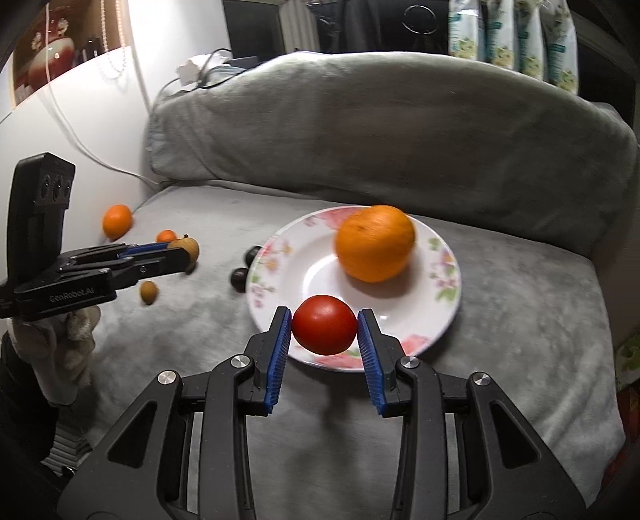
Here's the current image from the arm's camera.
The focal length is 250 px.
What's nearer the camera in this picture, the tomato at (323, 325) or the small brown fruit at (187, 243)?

Looks like the tomato.

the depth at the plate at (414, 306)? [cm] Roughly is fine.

Roughly 19 centimeters.

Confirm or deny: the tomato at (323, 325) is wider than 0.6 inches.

yes

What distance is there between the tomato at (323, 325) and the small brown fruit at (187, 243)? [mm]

Close to 131 millimeters.

